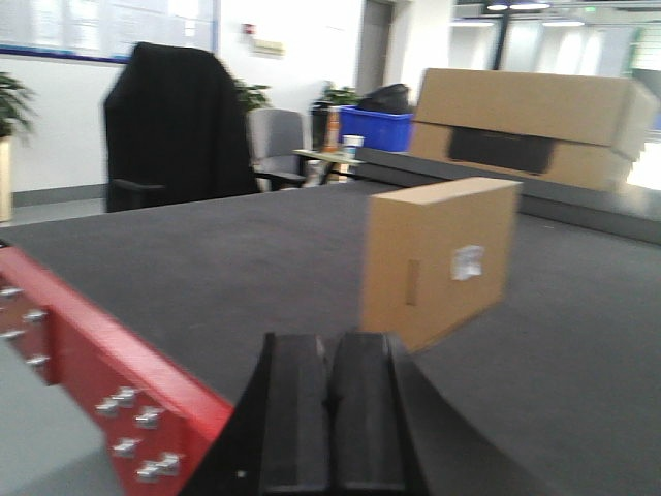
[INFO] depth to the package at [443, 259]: 19.6 in
